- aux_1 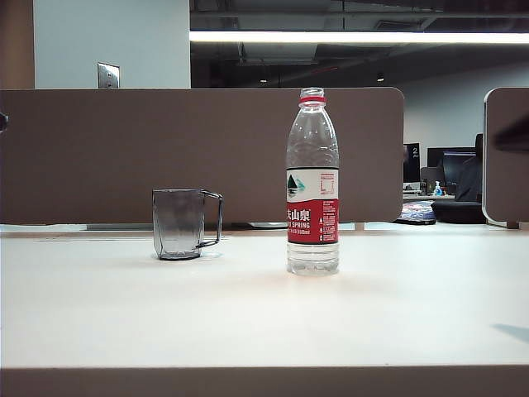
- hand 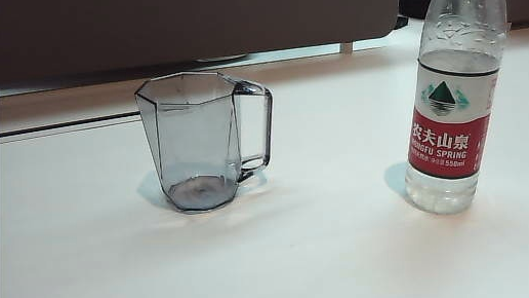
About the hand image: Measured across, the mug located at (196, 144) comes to 10.6 centimeters.
